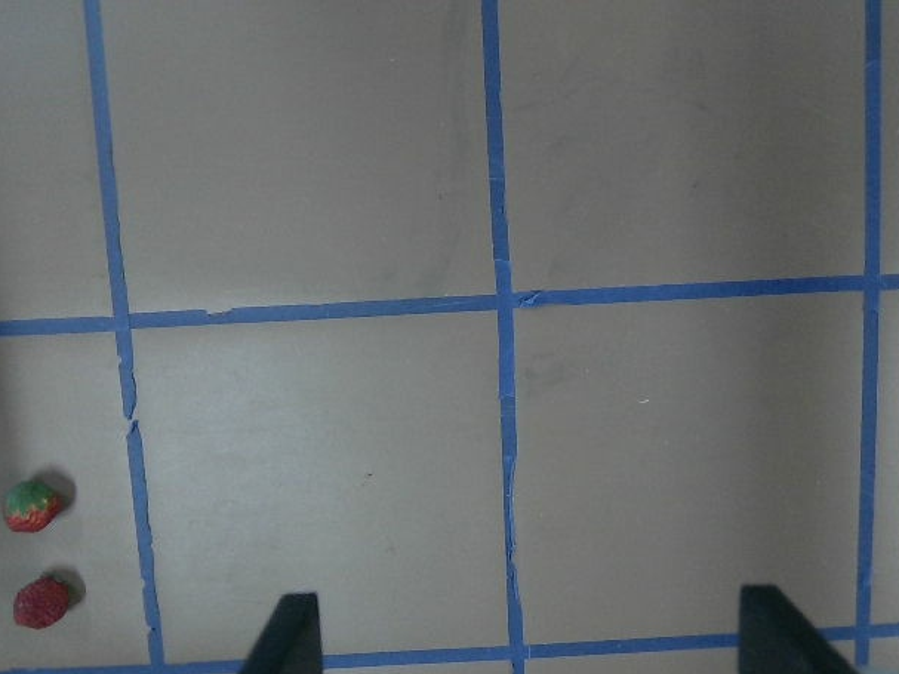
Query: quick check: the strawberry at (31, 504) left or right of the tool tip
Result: Left.
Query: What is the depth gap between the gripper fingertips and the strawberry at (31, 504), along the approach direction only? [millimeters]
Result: Approximately 263 mm.
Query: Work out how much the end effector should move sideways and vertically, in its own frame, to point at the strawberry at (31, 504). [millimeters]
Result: 293 mm to the left, 63 mm down.
